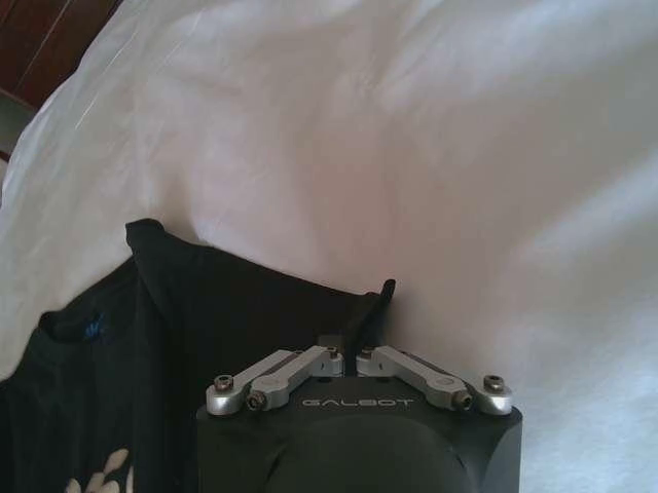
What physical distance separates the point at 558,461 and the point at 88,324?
420mm

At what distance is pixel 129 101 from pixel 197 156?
0.307m

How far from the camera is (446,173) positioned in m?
0.199

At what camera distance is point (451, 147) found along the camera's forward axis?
20.4 cm

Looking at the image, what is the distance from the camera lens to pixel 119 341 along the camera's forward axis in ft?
1.187

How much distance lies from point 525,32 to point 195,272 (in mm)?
260

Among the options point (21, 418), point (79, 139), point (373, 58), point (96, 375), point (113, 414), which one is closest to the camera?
point (373, 58)

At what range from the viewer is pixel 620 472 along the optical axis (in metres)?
0.114

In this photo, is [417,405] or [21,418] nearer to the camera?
[417,405]

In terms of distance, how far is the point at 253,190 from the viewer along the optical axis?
1.029 ft

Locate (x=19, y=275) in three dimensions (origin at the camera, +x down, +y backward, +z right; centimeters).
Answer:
(4.1, -63.5, -48.6)

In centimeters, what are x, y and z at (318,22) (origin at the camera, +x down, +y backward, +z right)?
(-19.3, -33.7, -0.5)

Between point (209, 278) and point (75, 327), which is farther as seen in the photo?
point (75, 327)

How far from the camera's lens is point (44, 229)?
650 mm

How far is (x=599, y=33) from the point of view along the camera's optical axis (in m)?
0.174

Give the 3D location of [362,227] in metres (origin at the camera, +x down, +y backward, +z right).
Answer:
(-0.013, -0.227, 0.021)

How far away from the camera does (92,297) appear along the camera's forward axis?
41.1cm

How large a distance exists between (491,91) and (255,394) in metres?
0.180

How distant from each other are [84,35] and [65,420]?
8.798 feet

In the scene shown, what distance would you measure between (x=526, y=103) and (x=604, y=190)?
65 mm

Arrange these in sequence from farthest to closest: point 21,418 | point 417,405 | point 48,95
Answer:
point 48,95 → point 21,418 → point 417,405

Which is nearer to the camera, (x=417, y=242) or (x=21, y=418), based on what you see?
(x=417, y=242)

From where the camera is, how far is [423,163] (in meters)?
0.213
